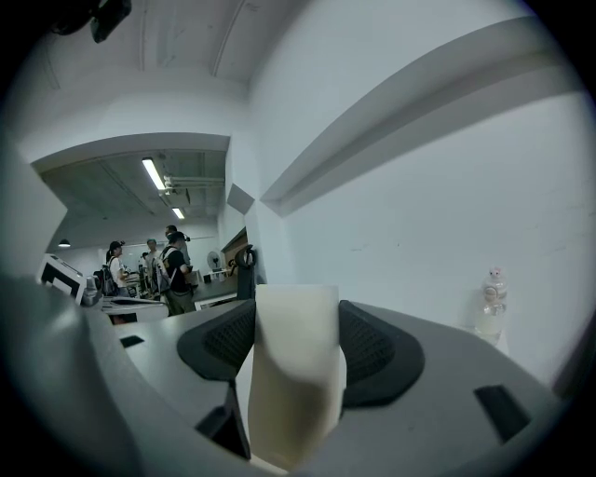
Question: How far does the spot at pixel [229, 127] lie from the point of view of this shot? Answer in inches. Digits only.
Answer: 40.2

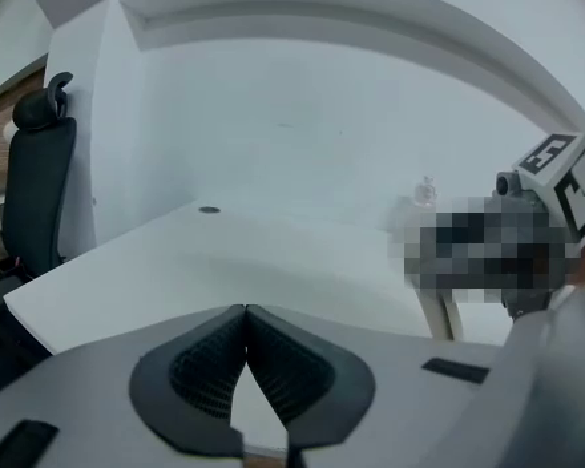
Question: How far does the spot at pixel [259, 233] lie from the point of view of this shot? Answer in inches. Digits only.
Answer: 19.1

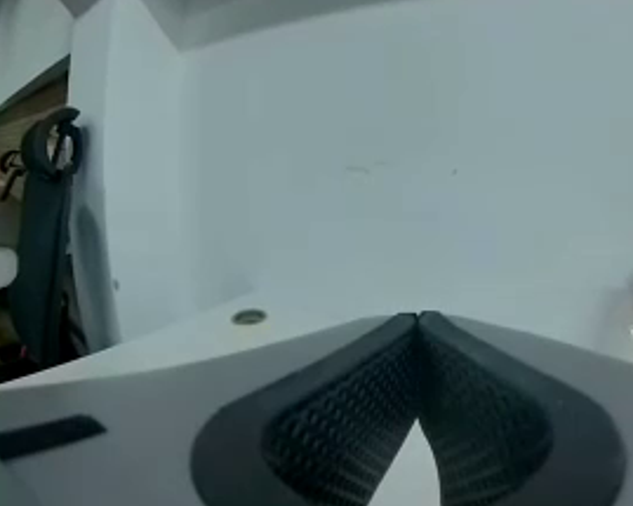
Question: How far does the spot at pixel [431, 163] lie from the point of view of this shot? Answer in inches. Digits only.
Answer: 19.5

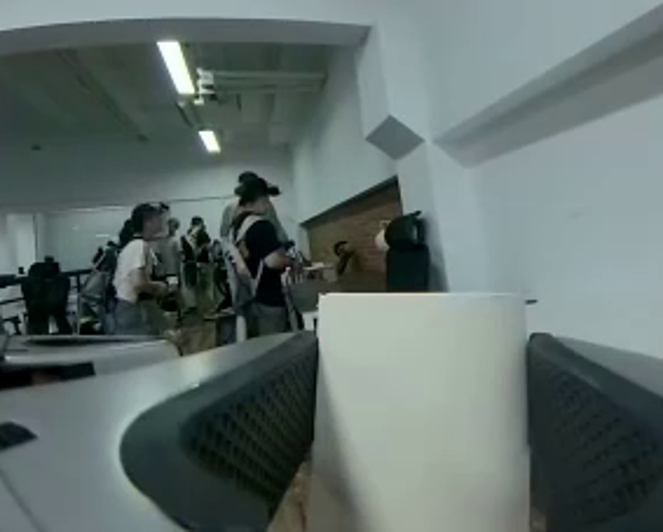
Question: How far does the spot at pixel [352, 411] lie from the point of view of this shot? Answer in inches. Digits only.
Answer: 3.7

